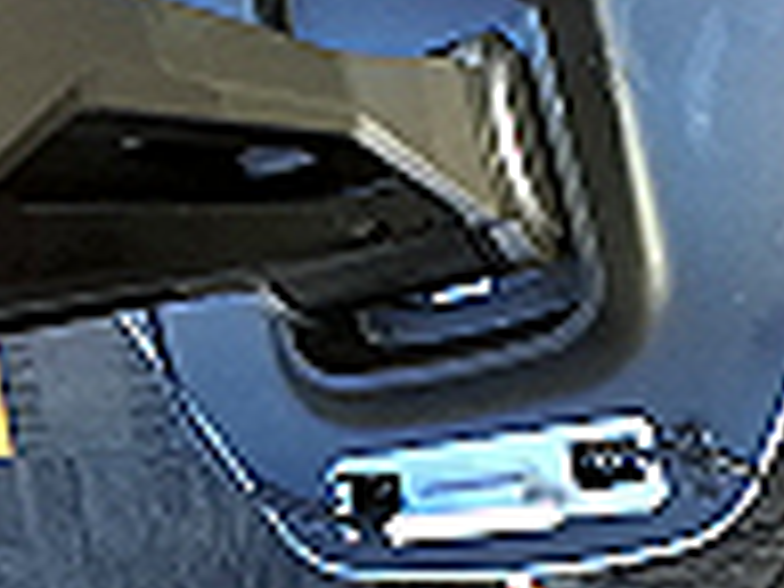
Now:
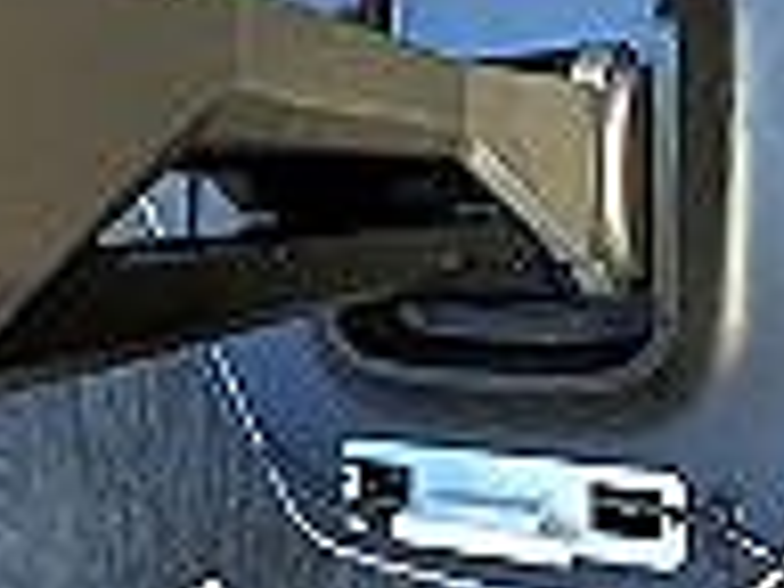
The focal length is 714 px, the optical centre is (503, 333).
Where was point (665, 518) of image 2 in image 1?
[640, 459]
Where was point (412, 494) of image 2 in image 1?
[403, 498]
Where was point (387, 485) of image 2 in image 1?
[380, 498]
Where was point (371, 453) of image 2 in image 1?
[360, 469]
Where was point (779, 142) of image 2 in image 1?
[658, 88]
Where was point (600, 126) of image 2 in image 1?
[484, 99]
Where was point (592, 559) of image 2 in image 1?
[583, 515]
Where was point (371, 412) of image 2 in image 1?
[350, 430]
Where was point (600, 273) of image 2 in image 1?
[517, 232]
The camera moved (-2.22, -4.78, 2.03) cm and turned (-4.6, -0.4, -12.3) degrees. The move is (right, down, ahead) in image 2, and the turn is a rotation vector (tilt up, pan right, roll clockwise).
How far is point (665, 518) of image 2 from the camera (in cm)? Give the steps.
Same point in image 1: (640, 459)
Lens distortion: small
Corrected for the turn = (640, 459) rotated by (4.6, 0.4, 12.3) degrees = (620, 428)
Shift in y = 428 − 518 = -90 px
Pixels from centre = 428 − 333 = 95 px
Depth = (focal length × move down − pixels from centre × move ahead) / shift = (714 × (-4.78) − 95 × 2.03) / (-90) = (-3412.92 − 192.85) / (-90) = -3605.77 / (-90) = 40.1 cm
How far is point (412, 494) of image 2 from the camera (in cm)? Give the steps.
Same point in image 1: (403, 498)
Lens distortion: small
Corrected for the turn = (403, 498) rotated by (4.6, 0.4, 12.3) degrees = (383, 415)
Shift in y = 415 − 494 = -79 px
Pixels from centre = 415 − 333 = 82 px
Depth = (focal length × move down − pixels from centre × move ahead) / shift = (714 × (-4.78) − 82 × 2.03) / (-79) = (-3412.92 − 166.46) / (-79) = -3579.38 / (-79) = 45.3 cm
